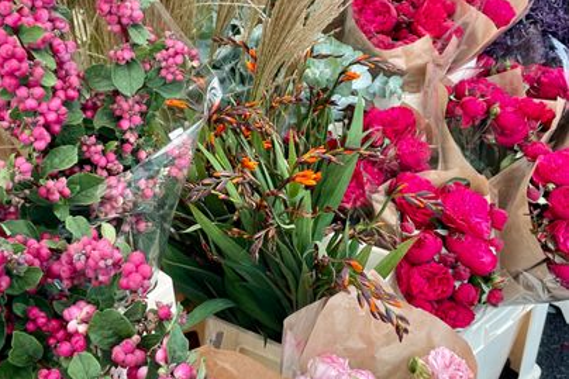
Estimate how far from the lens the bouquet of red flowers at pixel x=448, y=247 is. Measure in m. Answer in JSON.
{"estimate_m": 1.54}

